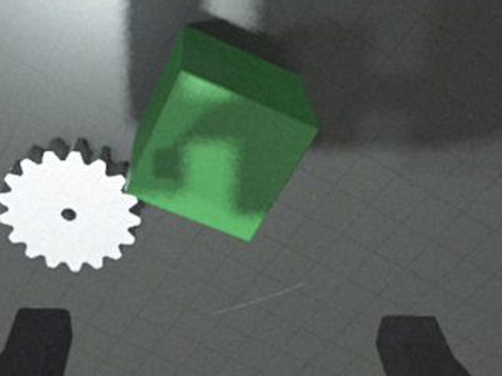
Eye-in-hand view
(1) Need the left-right offset of the gear at [53, 201] wrt the fingertips. Report lengths in cm. Return JSON. Use signs: + is right.
Solution: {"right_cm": -5.6}
(2) my fingertips and the block at [219, 134]: how far apart? Report lengths in cm. Return JSON.
Solution: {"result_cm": 6.5}
(3) From the jaws, how far left or right is point [145, 284]? Report lengths in cm. Return JSON. Use signs: + is right.
Solution: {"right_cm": -2.4}
(4) Tool tip moves 4.5 centimetres along its heading. Still short of the gear at [53, 201] afterwards? Return JSON.
Solution: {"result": true}
